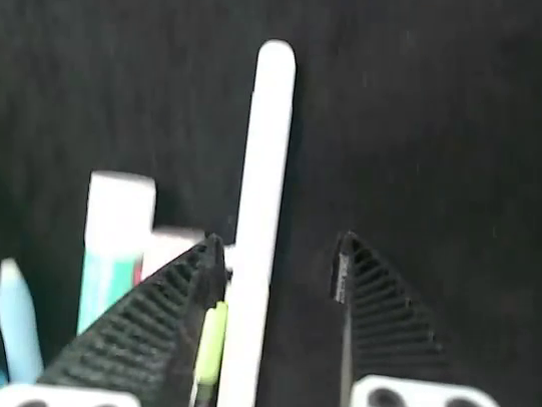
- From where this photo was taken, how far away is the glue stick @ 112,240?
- 14.3cm.
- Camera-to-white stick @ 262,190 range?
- 14.6cm.
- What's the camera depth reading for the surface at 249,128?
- 14.6cm.
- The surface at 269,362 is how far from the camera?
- 16.2cm.
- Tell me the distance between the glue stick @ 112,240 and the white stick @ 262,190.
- 5.0cm.
